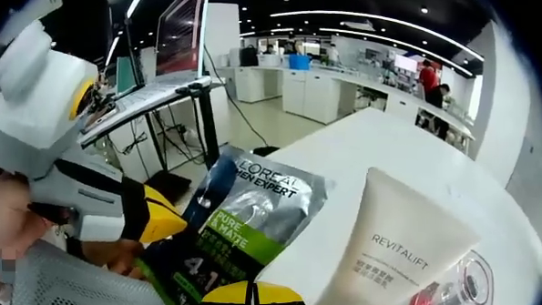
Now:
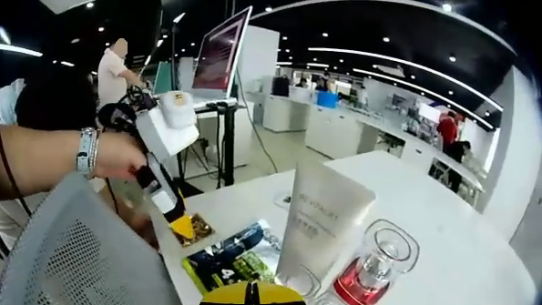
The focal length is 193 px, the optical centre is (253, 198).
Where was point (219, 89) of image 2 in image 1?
[188, 70]
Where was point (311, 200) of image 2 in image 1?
[390, 242]
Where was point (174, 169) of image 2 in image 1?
[155, 163]
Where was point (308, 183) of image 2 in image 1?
[383, 218]
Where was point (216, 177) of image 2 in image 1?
[201, 162]
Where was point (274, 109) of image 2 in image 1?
[246, 81]
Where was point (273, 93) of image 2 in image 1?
[242, 64]
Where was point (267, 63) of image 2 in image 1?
[230, 36]
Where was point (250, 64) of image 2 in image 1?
[214, 40]
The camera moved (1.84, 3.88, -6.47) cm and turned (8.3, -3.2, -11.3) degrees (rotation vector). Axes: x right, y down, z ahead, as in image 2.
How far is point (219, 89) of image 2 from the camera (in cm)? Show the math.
Match in image 1: (188, 70)
Lens distortion: too large to triangulate
Depth by eye ~ 40.2 cm
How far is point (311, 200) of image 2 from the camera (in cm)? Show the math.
Match in image 1: (390, 242)
Lens distortion: too large to triangulate
Depth by eye ~ 12.4 cm
